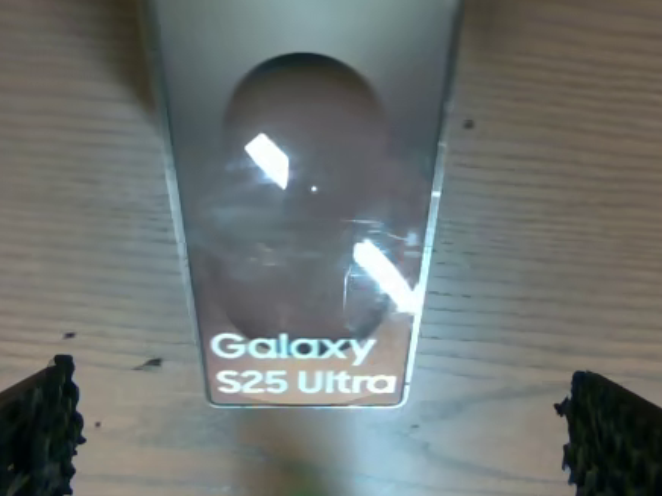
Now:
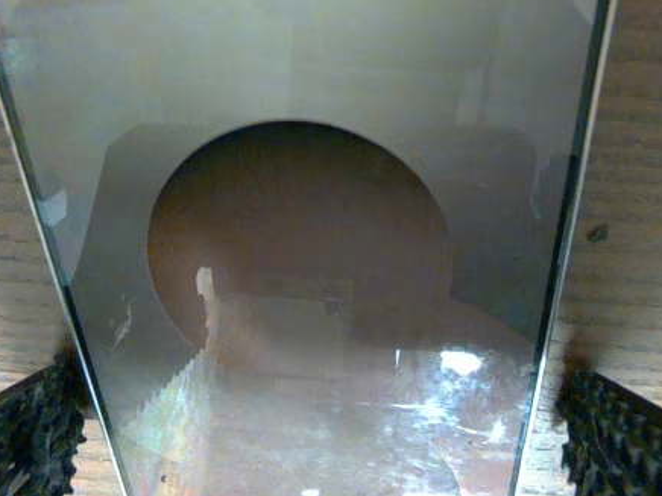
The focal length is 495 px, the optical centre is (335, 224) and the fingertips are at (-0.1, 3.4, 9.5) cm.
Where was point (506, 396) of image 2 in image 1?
[416, 214]
